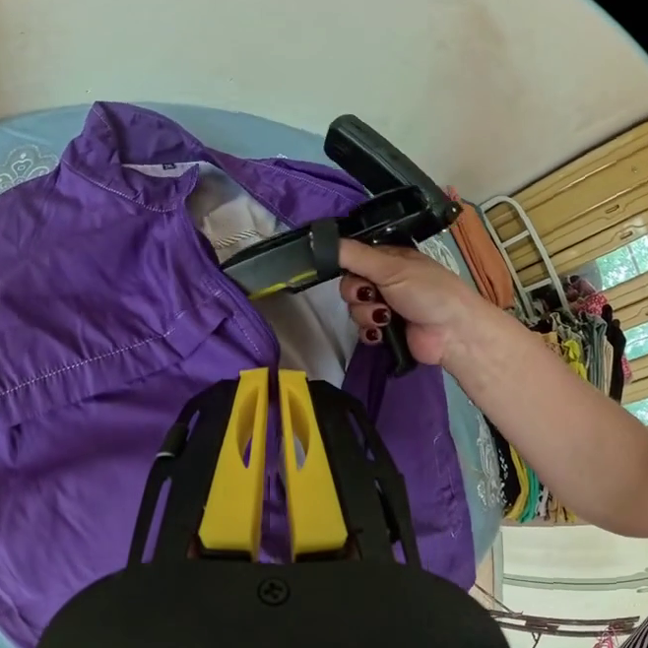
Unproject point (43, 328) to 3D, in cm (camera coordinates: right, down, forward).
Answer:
(-20.3, -1.0, 13.6)

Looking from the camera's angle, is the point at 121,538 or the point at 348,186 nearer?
the point at 121,538

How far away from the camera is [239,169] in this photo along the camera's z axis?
0.31 meters

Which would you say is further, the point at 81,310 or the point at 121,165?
the point at 121,165

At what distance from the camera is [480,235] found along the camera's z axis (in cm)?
86.5

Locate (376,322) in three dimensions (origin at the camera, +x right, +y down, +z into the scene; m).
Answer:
(0.036, -0.002, 0.188)

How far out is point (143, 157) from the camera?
0.26m

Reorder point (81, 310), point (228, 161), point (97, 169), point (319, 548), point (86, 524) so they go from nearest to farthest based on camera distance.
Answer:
point (319, 548)
point (86, 524)
point (81, 310)
point (97, 169)
point (228, 161)

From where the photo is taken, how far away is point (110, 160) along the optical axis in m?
0.23

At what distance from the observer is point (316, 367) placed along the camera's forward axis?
28.2 centimetres

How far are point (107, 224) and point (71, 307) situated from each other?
3.44 inches

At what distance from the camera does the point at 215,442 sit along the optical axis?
7.6 cm

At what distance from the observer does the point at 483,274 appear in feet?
2.58

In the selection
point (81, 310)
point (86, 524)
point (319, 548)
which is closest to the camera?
point (319, 548)

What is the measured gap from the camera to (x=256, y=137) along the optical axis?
1.347 ft

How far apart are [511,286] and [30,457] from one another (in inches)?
46.92

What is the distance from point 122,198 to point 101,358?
6.40 inches

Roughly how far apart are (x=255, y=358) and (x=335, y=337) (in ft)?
0.41

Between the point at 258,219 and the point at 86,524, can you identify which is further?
the point at 258,219

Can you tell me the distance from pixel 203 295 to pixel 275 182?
20.2cm

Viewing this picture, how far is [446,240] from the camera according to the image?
0.76 m

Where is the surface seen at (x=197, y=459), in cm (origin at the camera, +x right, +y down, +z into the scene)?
(-3.7, 3.9, 6.9)

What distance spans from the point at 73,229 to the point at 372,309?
261 mm
